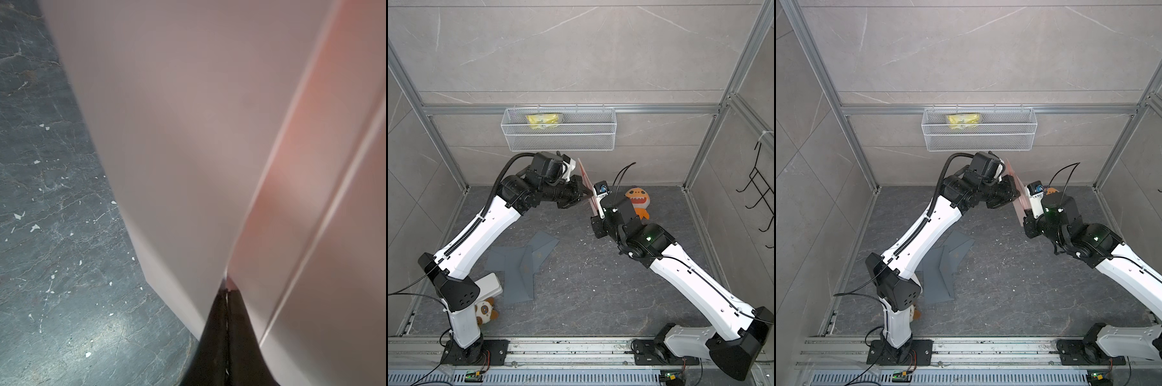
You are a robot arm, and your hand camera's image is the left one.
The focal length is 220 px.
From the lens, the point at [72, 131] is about 16 inches away.
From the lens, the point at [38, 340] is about 14 inches away.
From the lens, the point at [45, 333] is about 14 inches away.
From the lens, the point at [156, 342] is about 18 inches away.
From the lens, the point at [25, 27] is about 14 inches away.
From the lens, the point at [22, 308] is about 13 inches away.
